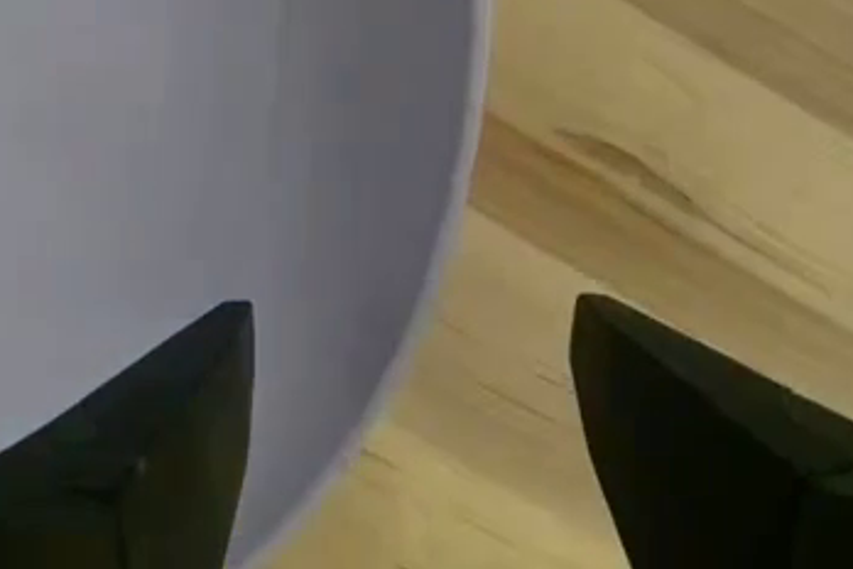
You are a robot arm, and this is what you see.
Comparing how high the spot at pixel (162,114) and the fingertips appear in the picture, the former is higher.
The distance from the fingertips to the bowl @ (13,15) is 0.09 m.
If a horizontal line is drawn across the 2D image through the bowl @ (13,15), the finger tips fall below it.
